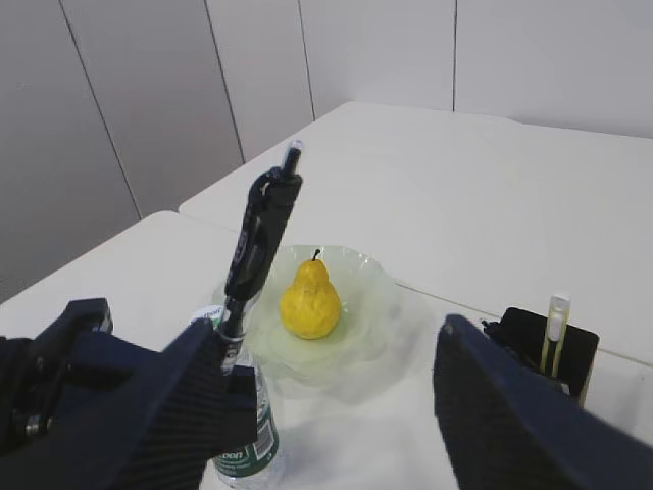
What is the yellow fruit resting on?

The yellow fruit is resting on a pale green dish.

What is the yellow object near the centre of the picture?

A yellow pear

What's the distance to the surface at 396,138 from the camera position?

109.3 cm

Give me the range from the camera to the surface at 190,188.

159.0 cm

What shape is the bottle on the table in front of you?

The bottle is roughly cylindrical.

